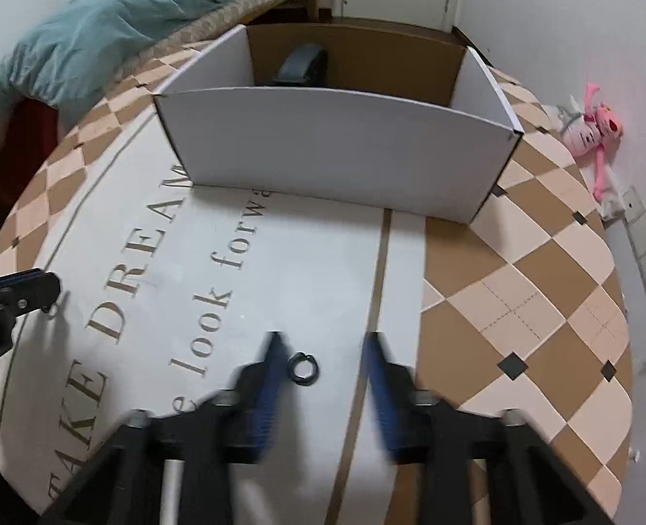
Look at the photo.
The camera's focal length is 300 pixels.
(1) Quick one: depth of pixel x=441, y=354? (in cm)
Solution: 12.7cm.
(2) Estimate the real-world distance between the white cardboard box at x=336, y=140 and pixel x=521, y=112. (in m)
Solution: That's roughly 0.262m.
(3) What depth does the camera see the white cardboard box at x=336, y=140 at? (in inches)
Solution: I'd estimate 5.2in.
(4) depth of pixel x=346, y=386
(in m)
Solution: Depth: 0.120m.
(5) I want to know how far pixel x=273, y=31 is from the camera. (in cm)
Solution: I'd say 17.8cm.
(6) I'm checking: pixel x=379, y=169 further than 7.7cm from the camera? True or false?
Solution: true
